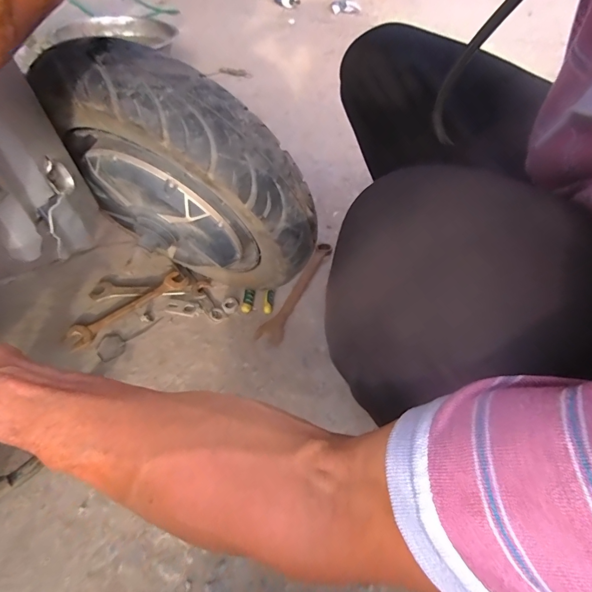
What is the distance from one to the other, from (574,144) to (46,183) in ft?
1.424

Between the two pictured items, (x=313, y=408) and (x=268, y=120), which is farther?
(x=268, y=120)

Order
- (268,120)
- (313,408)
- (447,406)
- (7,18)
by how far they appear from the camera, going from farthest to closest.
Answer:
1. (268,120)
2. (313,408)
3. (7,18)
4. (447,406)

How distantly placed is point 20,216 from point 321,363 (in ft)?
1.332

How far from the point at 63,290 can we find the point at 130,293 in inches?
4.88

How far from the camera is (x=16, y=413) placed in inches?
9.32

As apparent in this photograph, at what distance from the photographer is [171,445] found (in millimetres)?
218

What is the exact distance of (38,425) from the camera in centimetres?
23.4

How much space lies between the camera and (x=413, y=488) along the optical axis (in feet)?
0.501

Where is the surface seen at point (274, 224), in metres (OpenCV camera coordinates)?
(-0.023, -0.076, 0.392)

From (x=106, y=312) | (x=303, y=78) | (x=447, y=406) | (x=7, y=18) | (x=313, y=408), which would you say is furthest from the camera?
(x=303, y=78)

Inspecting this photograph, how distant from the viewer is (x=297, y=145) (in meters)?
1.043

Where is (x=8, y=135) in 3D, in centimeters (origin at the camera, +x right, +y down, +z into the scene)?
(-24.6, -13.7, 31.8)

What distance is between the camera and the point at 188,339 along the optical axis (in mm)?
580

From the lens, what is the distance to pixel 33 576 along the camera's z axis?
0.381 metres

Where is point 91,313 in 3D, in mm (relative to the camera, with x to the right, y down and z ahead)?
(-330, 28, 601)

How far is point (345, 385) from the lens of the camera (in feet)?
1.765

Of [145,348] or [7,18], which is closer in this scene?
[7,18]

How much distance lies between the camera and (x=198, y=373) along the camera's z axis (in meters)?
0.542

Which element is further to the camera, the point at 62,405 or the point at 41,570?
the point at 41,570

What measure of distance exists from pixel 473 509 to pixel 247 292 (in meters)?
0.521

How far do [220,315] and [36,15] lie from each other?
0.438 m

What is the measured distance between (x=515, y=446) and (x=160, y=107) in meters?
0.347
